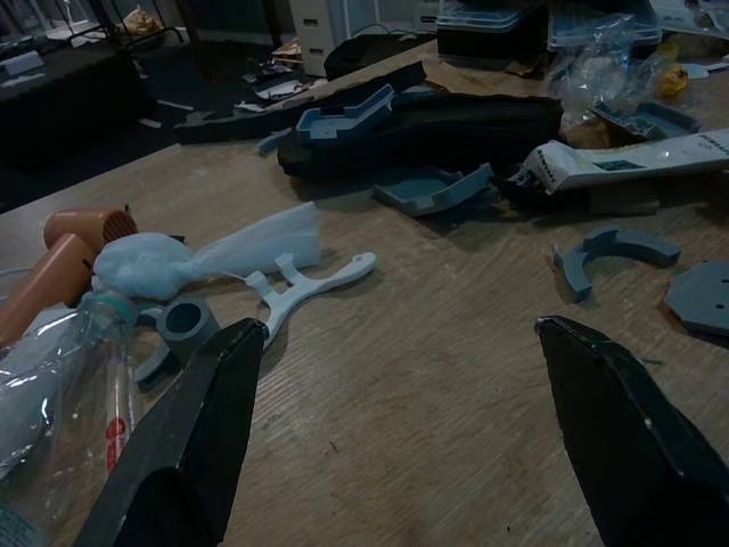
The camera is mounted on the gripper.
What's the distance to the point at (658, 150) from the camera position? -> 28.8 cm
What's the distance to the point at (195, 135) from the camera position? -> 47.0 cm
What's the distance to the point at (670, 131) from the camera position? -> 34.8 cm
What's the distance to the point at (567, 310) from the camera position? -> 24.6 cm
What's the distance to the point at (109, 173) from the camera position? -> 46.0 cm
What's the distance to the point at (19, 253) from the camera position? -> 37.4 cm
